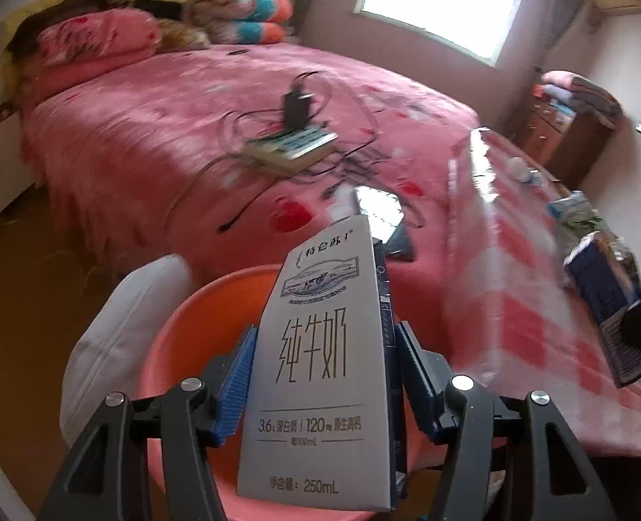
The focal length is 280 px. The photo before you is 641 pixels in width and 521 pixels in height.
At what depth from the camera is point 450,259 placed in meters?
0.32

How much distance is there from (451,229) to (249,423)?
36.0 centimetres

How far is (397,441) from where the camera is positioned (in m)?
0.07

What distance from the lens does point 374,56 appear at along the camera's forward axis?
7.030ft

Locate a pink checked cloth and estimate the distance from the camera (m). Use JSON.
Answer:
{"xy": [525, 306], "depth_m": 0.185}

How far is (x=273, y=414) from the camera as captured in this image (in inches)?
3.25

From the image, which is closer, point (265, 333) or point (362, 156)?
point (265, 333)

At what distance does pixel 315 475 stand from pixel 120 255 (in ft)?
1.89

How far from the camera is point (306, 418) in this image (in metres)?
0.08

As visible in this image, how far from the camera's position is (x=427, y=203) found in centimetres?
42.9

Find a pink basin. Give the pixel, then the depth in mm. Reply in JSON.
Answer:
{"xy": [186, 325], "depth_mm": 192}

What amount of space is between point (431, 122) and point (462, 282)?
700mm

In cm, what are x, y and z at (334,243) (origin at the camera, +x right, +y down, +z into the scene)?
(0.7, -0.8, 13.5)

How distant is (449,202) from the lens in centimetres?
44.8

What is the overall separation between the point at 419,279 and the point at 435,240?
0.09 meters

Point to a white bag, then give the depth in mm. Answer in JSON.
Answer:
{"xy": [118, 325], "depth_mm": 203}

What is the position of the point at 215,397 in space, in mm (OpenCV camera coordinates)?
(-31, 40, 70)

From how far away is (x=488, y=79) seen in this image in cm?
181.0

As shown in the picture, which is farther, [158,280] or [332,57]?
[332,57]

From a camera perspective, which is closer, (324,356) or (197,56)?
(324,356)
